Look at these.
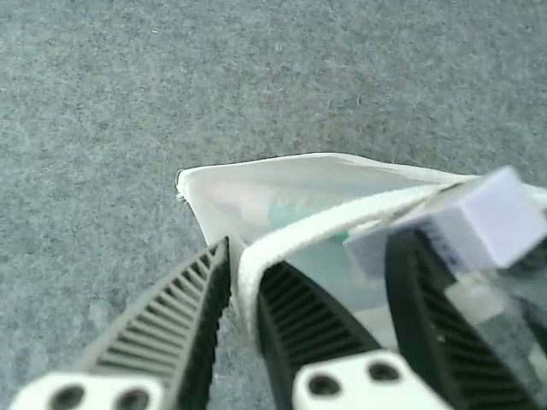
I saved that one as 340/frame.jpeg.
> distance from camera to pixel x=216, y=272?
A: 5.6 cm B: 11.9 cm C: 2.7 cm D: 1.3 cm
B: 11.9 cm
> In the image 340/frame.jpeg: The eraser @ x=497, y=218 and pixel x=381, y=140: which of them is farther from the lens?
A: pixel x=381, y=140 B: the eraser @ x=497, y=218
A: pixel x=381, y=140
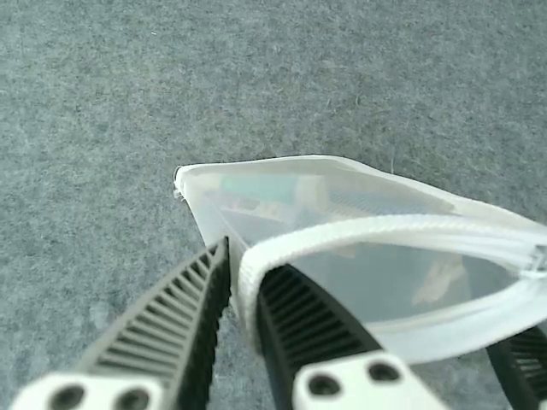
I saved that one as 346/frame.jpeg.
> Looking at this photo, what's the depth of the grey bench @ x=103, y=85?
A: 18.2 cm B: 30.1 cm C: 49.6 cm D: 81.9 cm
B: 30.1 cm
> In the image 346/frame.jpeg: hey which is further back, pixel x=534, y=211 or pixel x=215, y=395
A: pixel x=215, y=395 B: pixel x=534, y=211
B: pixel x=534, y=211
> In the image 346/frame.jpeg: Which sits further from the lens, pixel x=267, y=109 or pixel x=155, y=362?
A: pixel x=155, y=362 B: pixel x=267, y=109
B: pixel x=267, y=109
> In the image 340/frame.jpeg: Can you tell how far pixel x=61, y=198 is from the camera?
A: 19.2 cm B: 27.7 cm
B: 27.7 cm
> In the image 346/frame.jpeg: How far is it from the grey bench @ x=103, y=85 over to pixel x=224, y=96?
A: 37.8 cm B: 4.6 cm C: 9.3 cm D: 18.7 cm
C: 9.3 cm
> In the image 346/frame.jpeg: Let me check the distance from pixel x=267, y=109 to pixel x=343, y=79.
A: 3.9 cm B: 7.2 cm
B: 7.2 cm
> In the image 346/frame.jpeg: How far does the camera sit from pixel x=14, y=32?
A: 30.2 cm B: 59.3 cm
A: 30.2 cm
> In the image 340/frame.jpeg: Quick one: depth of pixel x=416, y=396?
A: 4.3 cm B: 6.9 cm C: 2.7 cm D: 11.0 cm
B: 6.9 cm
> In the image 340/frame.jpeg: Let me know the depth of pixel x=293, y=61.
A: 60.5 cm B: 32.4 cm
B: 32.4 cm
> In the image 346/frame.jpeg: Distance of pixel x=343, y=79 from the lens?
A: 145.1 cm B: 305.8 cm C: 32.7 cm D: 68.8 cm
C: 32.7 cm
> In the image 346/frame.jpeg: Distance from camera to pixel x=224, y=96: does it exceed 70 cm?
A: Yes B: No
B: No
